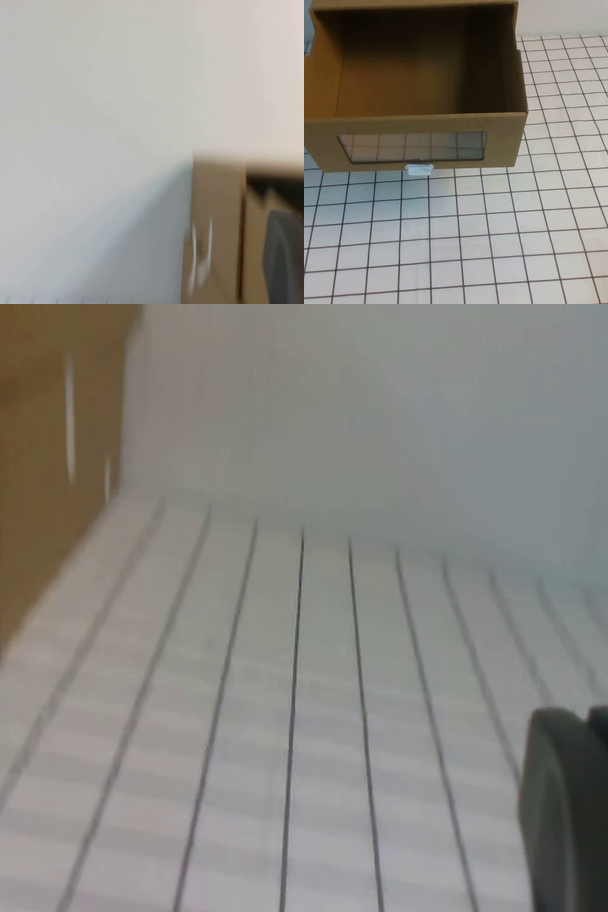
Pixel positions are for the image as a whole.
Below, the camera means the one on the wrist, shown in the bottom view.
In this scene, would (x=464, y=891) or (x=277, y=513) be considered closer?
(x=464, y=891)

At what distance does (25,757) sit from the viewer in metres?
0.369

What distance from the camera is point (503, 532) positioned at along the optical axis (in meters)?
0.710

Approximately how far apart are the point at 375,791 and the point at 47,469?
314 mm

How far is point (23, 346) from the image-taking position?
0.466m

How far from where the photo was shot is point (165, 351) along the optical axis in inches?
26.41

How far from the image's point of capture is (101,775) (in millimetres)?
368

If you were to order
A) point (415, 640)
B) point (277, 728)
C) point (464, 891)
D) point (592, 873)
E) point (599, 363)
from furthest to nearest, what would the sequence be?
point (599, 363) → point (415, 640) → point (277, 728) → point (464, 891) → point (592, 873)

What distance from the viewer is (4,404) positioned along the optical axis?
44.3 cm

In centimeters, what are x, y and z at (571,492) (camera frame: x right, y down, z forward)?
(23.7, -10.3, 69.0)

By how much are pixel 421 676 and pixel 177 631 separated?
160 mm

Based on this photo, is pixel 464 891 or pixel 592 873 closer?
pixel 592 873

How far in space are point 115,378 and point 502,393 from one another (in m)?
0.331

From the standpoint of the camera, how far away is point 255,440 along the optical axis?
695 mm

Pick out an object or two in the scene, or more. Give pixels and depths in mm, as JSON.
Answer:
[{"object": "box", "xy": [35, 470], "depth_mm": 505}]

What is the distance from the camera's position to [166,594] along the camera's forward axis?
528 millimetres

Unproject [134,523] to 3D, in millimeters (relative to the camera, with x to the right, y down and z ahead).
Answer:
(-139, -69, 627)

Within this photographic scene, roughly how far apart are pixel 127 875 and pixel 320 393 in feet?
1.548
